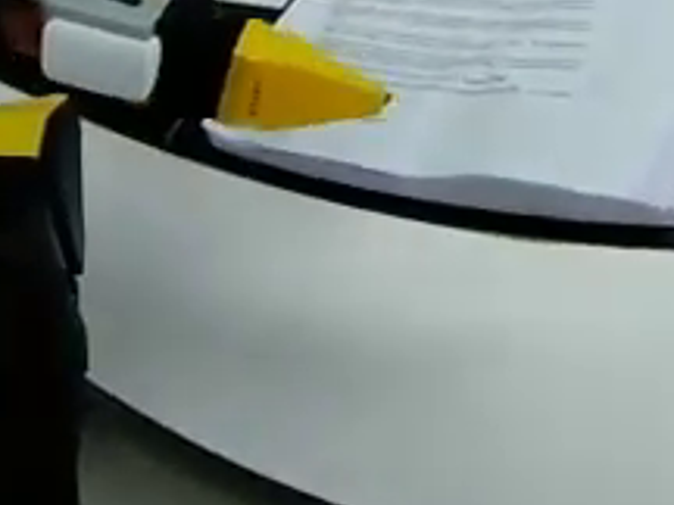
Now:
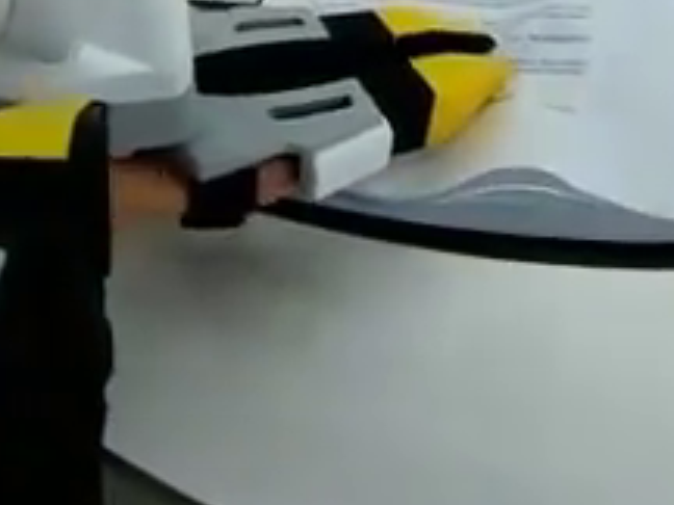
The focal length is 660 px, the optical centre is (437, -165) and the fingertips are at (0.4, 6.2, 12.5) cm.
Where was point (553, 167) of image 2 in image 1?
[544, 159]
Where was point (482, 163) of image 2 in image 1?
[479, 153]
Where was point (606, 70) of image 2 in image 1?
[597, 77]
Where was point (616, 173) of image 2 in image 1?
[600, 166]
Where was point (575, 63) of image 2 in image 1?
[570, 69]
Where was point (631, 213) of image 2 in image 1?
[612, 200]
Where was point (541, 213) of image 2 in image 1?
[531, 197]
